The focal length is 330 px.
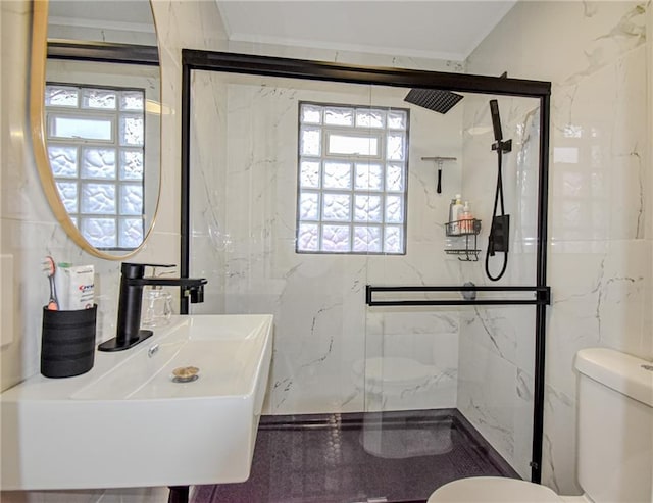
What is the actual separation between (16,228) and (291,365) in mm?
1801

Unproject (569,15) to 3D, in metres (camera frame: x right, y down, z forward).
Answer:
(1.06, -1.03, 1.45)

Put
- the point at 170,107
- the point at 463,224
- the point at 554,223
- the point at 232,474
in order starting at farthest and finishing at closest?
the point at 463,224 > the point at 554,223 > the point at 170,107 > the point at 232,474

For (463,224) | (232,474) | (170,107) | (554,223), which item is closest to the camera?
(232,474)

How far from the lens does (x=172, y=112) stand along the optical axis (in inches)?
51.2

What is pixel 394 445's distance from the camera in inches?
74.4

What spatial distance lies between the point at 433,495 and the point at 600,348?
2.62ft

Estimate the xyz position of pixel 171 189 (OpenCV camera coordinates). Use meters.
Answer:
(-0.61, -0.24, 1.31)

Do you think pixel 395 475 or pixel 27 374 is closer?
pixel 27 374

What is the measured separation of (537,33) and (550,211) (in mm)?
910

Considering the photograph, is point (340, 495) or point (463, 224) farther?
point (463, 224)

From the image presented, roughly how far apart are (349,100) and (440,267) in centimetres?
121

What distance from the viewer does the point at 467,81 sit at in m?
1.54

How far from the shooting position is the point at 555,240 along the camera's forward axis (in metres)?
1.51

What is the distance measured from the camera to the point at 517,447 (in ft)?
5.65

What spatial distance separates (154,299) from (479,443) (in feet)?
6.37

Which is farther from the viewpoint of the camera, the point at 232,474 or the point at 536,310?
the point at 536,310

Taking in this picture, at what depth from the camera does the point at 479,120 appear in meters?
2.05

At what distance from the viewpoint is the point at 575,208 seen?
4.57 ft

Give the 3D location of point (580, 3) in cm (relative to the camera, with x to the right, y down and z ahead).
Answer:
(106, -103, 139)

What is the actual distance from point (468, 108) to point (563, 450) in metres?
1.87

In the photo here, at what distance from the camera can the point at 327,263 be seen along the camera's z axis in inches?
85.3

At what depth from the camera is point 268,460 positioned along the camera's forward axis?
1772mm
